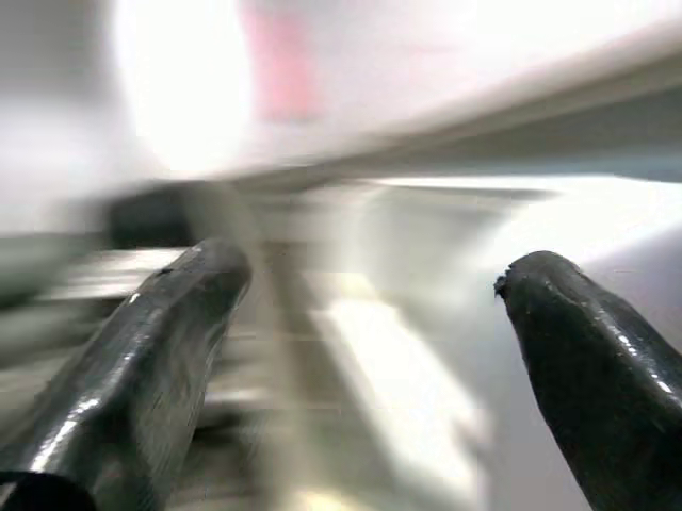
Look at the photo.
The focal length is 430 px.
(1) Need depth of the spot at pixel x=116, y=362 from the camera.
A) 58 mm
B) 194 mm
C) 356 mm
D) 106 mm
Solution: A)
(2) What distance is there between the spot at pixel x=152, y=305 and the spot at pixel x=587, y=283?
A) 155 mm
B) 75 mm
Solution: B)
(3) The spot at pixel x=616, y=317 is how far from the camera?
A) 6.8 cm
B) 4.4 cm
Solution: A)
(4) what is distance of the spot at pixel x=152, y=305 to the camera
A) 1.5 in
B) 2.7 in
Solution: B)
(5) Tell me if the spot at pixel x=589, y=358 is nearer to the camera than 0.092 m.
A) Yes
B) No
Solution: A)
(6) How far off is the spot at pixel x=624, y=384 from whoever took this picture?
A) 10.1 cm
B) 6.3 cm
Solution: B)
